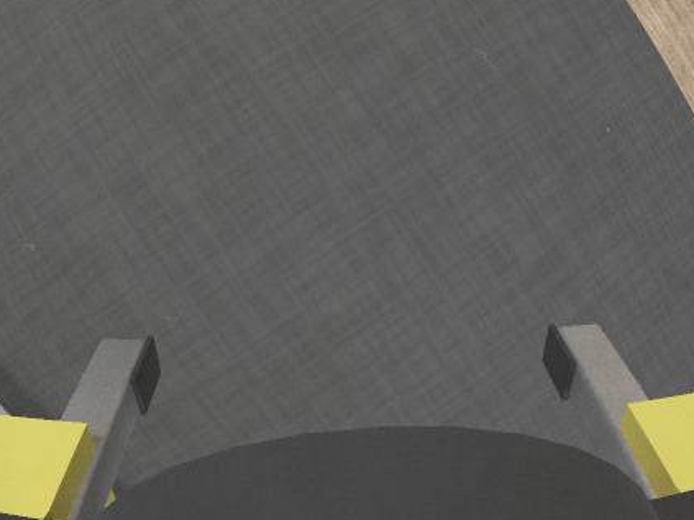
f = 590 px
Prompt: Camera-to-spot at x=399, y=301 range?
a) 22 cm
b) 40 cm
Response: a) 22 cm

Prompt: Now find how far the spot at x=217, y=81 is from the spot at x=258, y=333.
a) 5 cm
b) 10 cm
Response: b) 10 cm

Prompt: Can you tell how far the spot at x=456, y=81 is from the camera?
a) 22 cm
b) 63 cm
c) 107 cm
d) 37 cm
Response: a) 22 cm

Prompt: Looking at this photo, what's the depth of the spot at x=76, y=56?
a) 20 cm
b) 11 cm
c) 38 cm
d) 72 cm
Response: a) 20 cm

